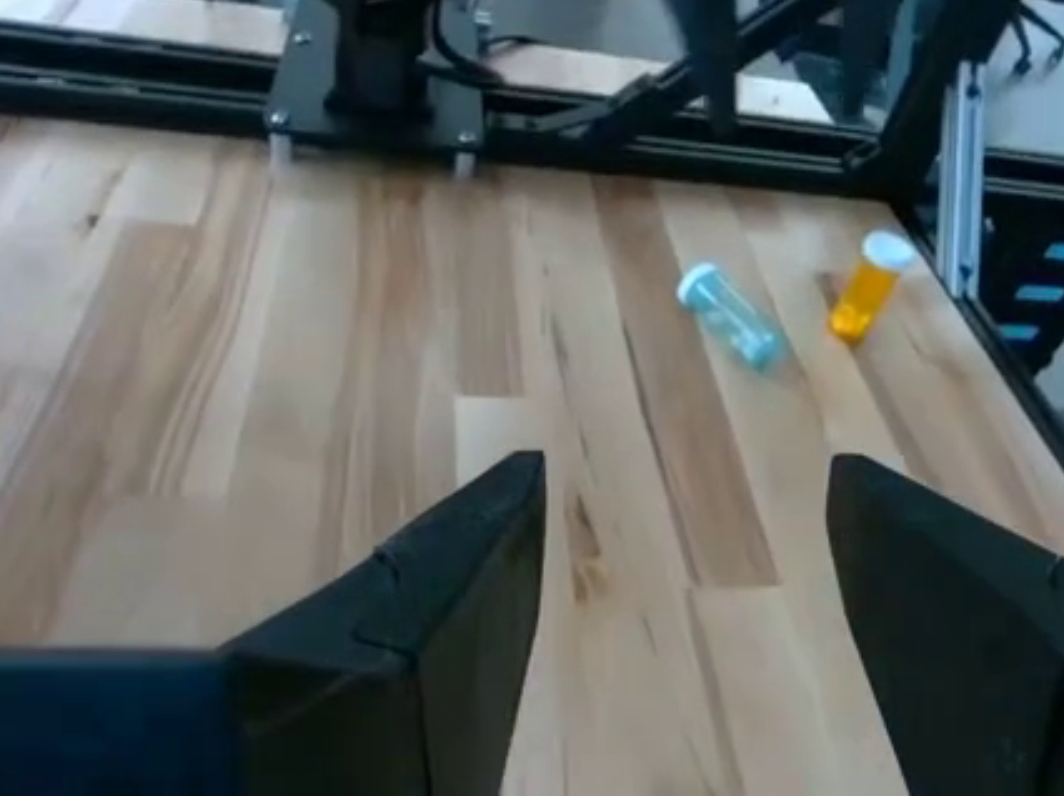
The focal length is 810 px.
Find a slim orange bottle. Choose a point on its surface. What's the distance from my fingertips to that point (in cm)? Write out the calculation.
Where the fingertips would meet: pixel (704, 494), depth: about 11.0 cm
Slim orange bottle: pixel (887, 259), depth: about 43.1 cm
Forward = object depth - fingertip depth = 43.1 - 11.0 = 32.1 cm
Right of the fingertips: about 12.7 cm
Down from the fingertips: about -6.9 cm
Straight-line distance = sqrt(forward^2 + right^2 + down^2) = sqrt(32.1^2 + 12.7^2 + (-6.9)^2) = 35.2 cm
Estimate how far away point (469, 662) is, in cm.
6.7
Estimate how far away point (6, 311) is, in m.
0.35
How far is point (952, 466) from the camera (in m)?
0.41
